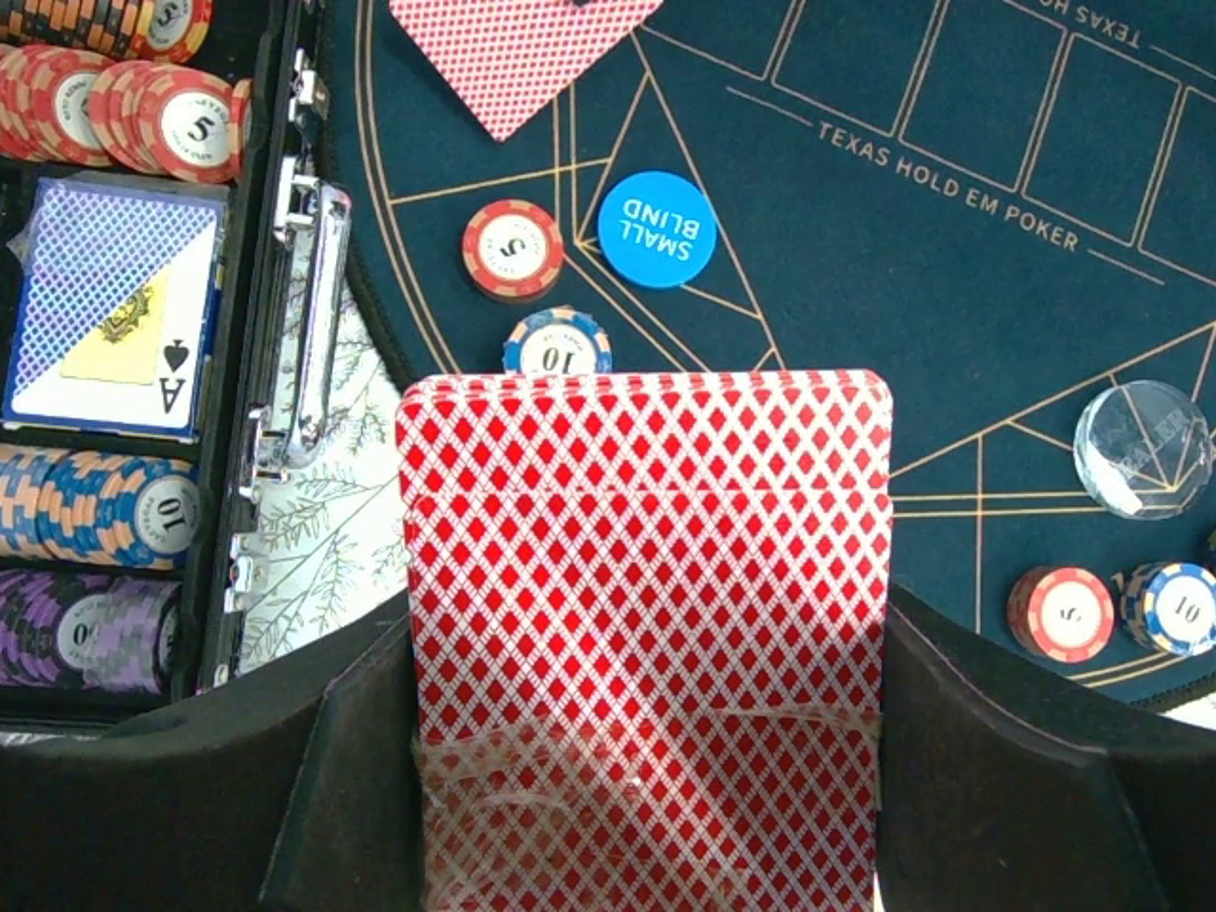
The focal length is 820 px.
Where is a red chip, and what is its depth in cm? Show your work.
Position in the image: (513, 249)
Edge pixels: (462, 250), (565, 250)
Apparent size = 565 - 462 = 103 px
Physical size: about 4.1 cm
Depth = focal length * physical size / apparent size = 820 * 4.1 / 103 = 32.6 cm
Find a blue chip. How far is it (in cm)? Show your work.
Position in the image: (557, 342)
Edge pixels: (508, 340), (607, 340)
Apparent size = 607 - 508 = 99 px
Physical size: about 3.7 cm
Depth = focal length * physical size / apparent size = 820 * 3.7 / 99 = 30.6 cm
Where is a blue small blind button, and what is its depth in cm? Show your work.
Position in the image: (656, 228)
Edge pixels: (597, 230), (717, 230)
Apparent size = 717 - 597 = 120 px
Physical size: about 5.1 cm
Depth = focal length * physical size / apparent size = 820 * 5.1 / 120 = 34.9 cm
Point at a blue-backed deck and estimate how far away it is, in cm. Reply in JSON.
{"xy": [113, 304], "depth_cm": 29.6}
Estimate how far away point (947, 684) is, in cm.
8.9
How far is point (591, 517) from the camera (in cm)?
10.6
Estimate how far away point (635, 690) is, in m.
0.109
